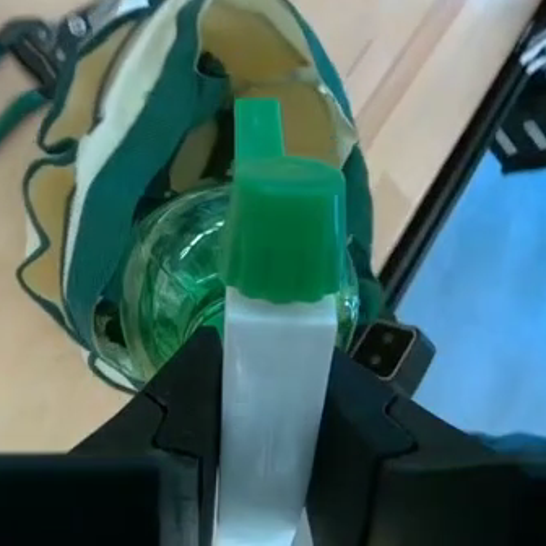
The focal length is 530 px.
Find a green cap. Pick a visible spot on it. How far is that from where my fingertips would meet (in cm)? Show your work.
Where the fingertips would meet: at (250, 350), depth ≈ 11.0 cm
Green cap: at (281, 260), depth ≈ 7.1 cm
Ahead = object depth - fingertip depth = 7.1 - 11.0 = -3.9 cm
Right of the fingertips ≈ 0.1 cm
Down from the fingertips ≈ -1.9 cm
Straight-line distance = √(ahead² + right² + down²) = √((-3.9)² + 0.1² + (-1.9)²) = 4.3 cm
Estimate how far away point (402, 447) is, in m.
0.060
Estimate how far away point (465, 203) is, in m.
1.594
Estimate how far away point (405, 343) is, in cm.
36.3
